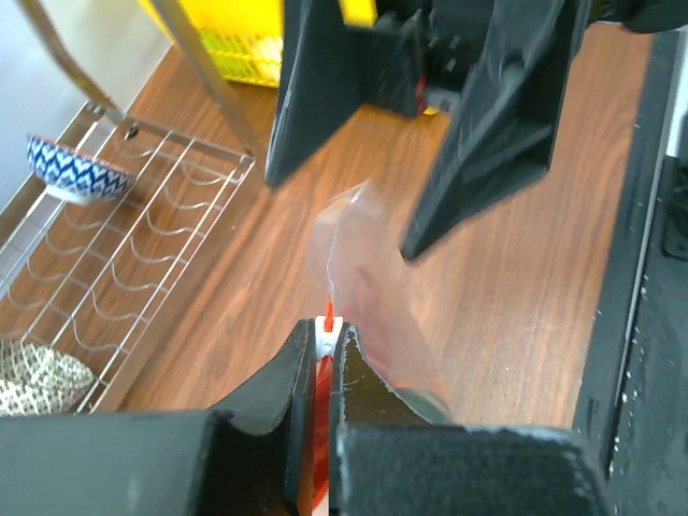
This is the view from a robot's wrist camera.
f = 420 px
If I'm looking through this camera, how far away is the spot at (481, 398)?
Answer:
16.7 inches.
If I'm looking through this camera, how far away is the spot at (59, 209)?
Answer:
22.0 inches.
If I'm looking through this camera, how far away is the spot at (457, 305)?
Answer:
18.2 inches.
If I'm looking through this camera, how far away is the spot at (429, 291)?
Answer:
18.6 inches.
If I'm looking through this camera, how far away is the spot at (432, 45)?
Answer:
8.0 inches.
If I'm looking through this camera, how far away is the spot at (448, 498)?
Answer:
1.2 inches.
